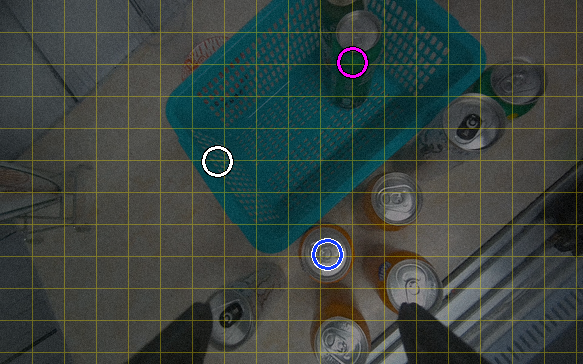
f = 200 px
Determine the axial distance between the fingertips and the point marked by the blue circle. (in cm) Something like 10.5 cm.
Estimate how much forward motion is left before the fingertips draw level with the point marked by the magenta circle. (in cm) 22.9 cm along the approach axis.
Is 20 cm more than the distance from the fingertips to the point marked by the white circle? No.
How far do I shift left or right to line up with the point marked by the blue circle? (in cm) Should be 3.2 cm to the right.
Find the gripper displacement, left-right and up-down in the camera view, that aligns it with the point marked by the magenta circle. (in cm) Translate 6.9 cm to the right and 10.6 cm up.
